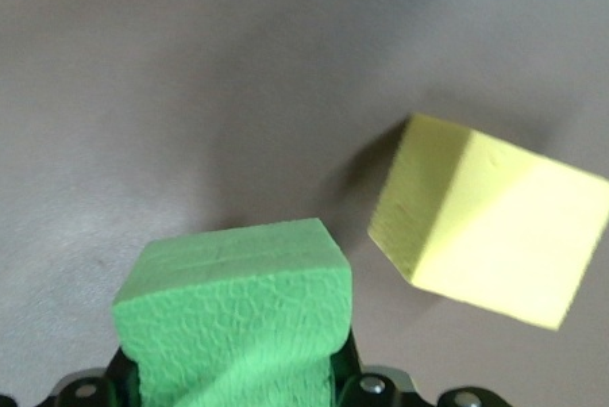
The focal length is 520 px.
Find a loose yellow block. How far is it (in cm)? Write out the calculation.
Position in the image: (493, 221)
Endpoints: (460, 301), (517, 146)
Size in pixels = sqrt((517 - 460)^2 + (301 - 146)^2) = 165 px
Physical size: about 6.0 cm
Depth = focal length * physical size / size in pixels = 520 * 6.0 / 165 = 18.9 cm
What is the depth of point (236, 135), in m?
0.231
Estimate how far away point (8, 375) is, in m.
0.237
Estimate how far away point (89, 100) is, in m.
0.222
